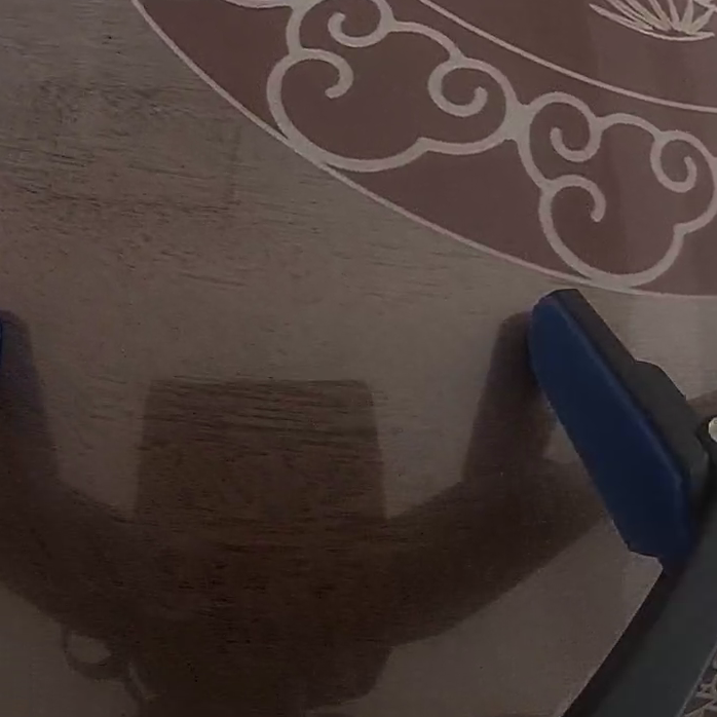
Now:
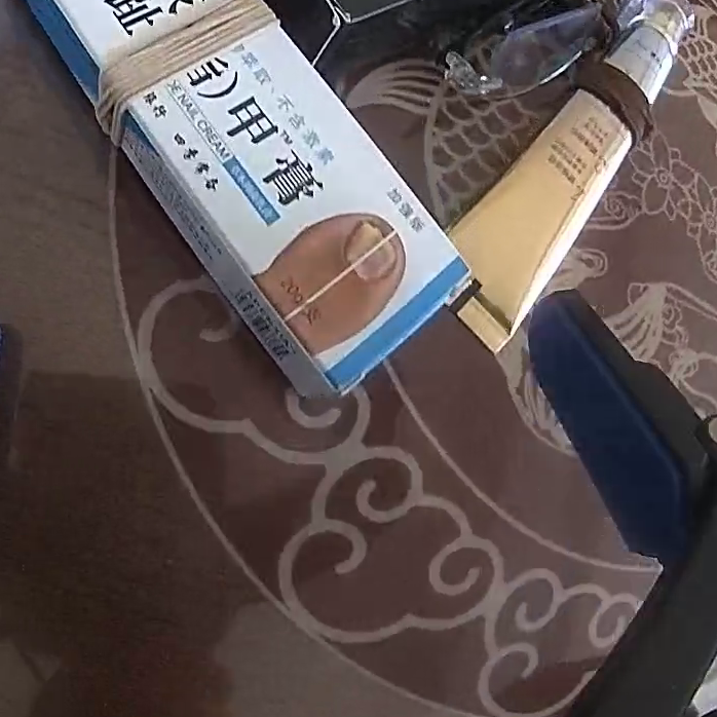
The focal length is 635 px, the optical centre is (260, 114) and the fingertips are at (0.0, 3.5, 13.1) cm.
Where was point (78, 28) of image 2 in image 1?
out of view
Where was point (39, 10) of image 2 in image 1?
out of view
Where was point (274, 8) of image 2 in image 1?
out of view
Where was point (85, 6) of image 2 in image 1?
out of view
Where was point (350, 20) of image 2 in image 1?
out of view
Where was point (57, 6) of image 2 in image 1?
out of view
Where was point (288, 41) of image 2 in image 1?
out of view
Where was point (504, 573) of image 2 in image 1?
[516, 94]
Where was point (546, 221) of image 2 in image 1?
out of view
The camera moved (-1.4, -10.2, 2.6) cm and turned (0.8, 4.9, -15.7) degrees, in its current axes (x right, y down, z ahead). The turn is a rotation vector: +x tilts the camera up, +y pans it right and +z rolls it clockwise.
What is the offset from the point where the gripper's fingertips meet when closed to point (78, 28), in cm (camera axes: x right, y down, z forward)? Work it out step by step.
Same point in image 1: out of view, so can't triangulate
Depth ≈ 13.6 cm
Right of the camera = (x − centre x) × depth / focal length = (78 − 260) × 13.6 / 635 = -3.9 cm
Down from the camera = (y − centre y) × depth / focal length = (28 − 114) × 13.6 / 635 = -1.8 cm
From the fingertips = (right, down, depth) − fingertips = (-3.9, -1.8, 13.6) − (0.0, 3.5, 13.1) = (-3.9, -5.3, 0.5) cm
Between the fingers? no
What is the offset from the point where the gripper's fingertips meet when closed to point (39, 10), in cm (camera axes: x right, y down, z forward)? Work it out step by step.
Same point in image 1: out of view, so can't triangulate
Depth ≈ 14.9 cm
Right of the camera ≈ -5.5 cm
Down from the camera ≈ -2.6 cm
From the fingertips = (right, down, depth) − fingertips = (-5.5, -2.6, 14.9) − (0.0, 3.5, 13.1) = (-5.5, -6.1, 1.8) cm
Between the fingers? no
